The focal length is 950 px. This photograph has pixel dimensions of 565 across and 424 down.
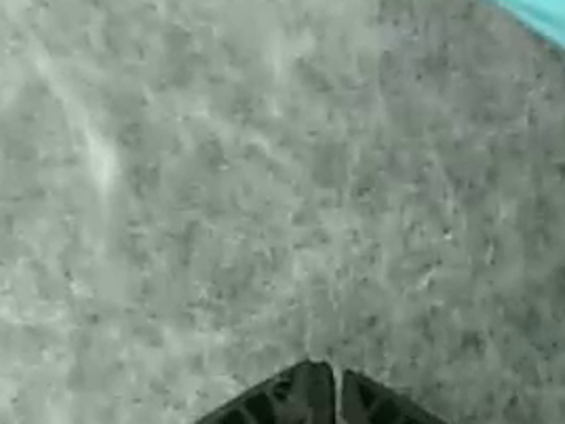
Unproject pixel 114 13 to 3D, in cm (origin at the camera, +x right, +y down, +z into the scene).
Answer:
(-2.4, -2.8, 14.2)

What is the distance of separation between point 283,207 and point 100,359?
33 millimetres

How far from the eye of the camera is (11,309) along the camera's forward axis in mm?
139

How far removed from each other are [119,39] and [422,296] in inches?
2.24

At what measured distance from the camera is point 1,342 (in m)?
0.14

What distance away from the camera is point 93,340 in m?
0.14

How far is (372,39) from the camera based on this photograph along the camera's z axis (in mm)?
136

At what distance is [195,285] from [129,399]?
1.8 centimetres

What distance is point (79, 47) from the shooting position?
0.14m

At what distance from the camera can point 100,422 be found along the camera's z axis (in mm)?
135

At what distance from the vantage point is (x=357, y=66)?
136 mm

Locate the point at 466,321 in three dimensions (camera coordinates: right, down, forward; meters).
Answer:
(0.025, 0.015, 0.129)

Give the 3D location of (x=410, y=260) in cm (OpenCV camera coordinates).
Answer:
(1.8, 0.7, 13.1)

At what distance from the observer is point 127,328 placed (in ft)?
0.45

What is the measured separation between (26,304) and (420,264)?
5.6cm

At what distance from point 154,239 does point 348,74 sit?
36 millimetres

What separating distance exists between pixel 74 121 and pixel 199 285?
30 millimetres

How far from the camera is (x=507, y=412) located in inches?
5.00
